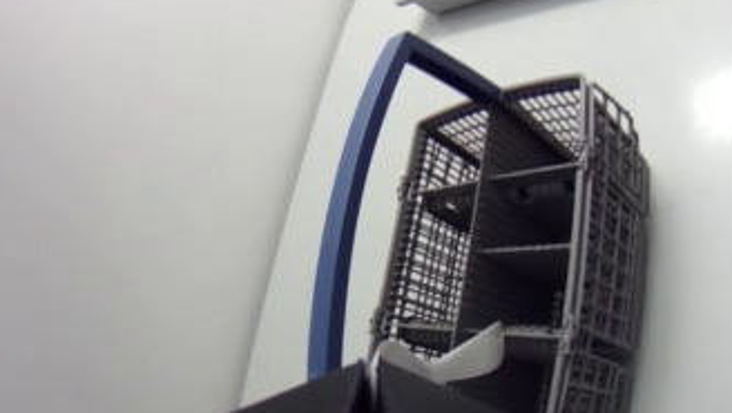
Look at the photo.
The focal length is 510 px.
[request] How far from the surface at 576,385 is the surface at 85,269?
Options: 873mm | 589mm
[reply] 589mm
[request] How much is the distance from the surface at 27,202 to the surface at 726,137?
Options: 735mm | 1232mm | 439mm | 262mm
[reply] 735mm
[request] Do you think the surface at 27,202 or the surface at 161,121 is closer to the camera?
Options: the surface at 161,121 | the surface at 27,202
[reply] the surface at 27,202
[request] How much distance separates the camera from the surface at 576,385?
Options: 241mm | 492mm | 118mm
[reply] 241mm
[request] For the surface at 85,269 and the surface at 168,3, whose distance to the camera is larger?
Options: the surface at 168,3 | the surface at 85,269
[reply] the surface at 168,3
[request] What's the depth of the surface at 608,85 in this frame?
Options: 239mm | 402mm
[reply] 402mm
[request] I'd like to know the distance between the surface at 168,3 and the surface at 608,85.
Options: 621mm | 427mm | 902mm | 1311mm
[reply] 621mm
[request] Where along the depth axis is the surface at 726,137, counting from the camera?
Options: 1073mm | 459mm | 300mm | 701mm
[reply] 300mm
